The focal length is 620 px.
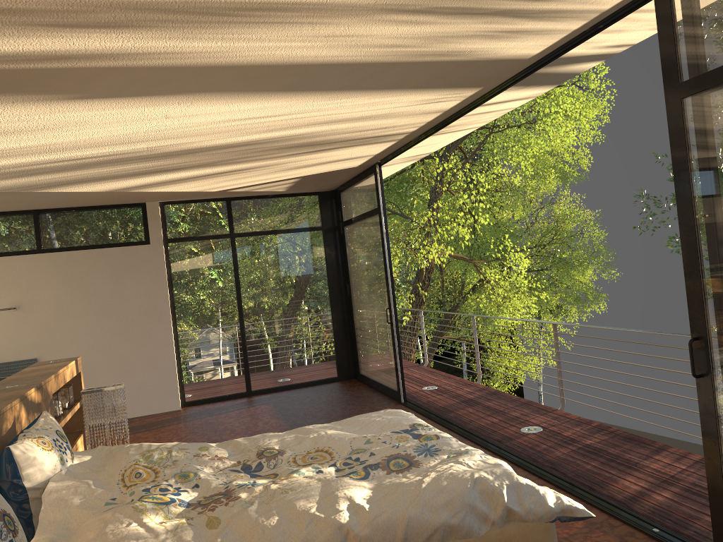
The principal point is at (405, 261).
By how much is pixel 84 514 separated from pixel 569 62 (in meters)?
3.44

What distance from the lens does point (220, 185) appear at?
5180mm

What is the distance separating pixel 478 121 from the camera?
17.6ft

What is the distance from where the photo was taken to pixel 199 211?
7642 mm

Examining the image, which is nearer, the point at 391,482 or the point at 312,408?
the point at 391,482

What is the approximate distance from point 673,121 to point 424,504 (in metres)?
1.83

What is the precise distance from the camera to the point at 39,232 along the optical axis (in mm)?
7026

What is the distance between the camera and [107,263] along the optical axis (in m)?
7.18

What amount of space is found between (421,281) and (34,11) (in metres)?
10.5

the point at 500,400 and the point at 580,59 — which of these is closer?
the point at 580,59

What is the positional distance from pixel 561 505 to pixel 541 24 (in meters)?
2.00

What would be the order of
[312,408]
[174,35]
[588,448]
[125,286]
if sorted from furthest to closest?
[125,286]
[312,408]
[588,448]
[174,35]

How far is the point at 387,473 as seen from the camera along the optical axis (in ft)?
8.55

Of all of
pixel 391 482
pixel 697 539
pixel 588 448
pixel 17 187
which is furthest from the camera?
pixel 588 448

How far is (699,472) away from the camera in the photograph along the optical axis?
3.71 metres

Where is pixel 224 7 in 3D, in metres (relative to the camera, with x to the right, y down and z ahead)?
(-0.50, -0.71, 1.74)

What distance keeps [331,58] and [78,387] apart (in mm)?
3770

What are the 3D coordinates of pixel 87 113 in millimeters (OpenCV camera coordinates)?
(-1200, -562, 2361)

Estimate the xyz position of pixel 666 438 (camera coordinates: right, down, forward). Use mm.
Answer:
(14851, 10054, 35440)

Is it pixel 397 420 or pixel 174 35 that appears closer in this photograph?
pixel 174 35

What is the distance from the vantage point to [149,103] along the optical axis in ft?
7.99

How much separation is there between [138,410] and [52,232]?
7.39 ft

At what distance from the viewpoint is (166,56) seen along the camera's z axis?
1990 mm
